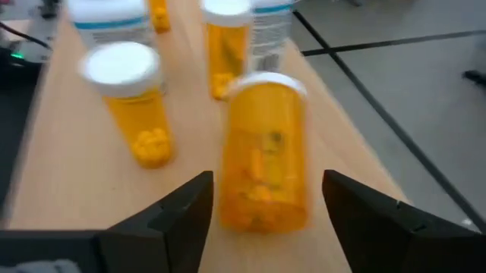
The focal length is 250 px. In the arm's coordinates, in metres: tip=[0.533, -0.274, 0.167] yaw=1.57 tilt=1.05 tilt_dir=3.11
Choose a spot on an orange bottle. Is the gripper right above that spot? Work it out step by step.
Orange bottle: at (263, 148)
Spot straight below the gripper: (268, 179)
Gap right in the image: about -0.004 m
Gap up in the image: about 0.007 m
Image right, in the arm's axes = (cos(yaw), sin(yaw)) = (cos(1.57), sin(1.57)) = (0.001, 1.000)
Image up, in the arm's axes = (-sin(yaw), cos(yaw)) = (-1.000, 0.001)
Move = gap right * image right + gap up * image up = -0.004 * (0.001, 1.000) + 0.007 * (-1.000, 0.001) = (-0.007, -0.004) m
New position = tip + move = (0.533, -0.274) + (-0.007, -0.004) = (0.526, -0.278) m
Length of the move = sqrt((-0.007)^2 + (-0.004)^2) = 0.008 m
Lined up (within 0.02 m)? 0.008 < 0.02, so yes
